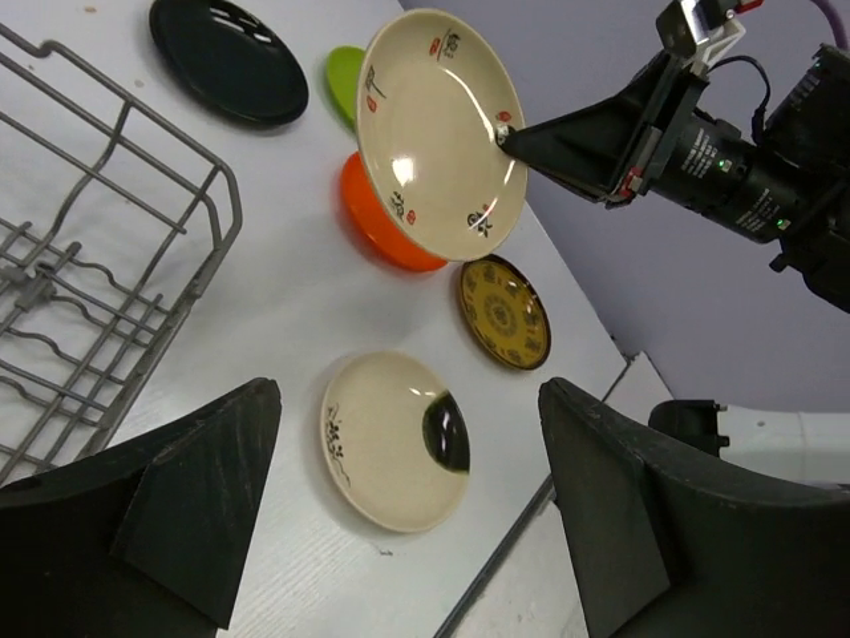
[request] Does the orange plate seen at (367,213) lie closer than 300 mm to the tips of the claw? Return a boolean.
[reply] False
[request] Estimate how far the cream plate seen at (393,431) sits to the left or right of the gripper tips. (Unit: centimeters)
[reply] Something like 2.3 cm to the left.
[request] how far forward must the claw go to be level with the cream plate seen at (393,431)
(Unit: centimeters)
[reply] Close to 12.7 cm.
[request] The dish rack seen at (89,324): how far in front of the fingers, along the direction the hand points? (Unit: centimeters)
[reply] 11.9 cm along the approach axis.
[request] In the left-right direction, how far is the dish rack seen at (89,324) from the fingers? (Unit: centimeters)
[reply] It's 20.2 cm to the left.
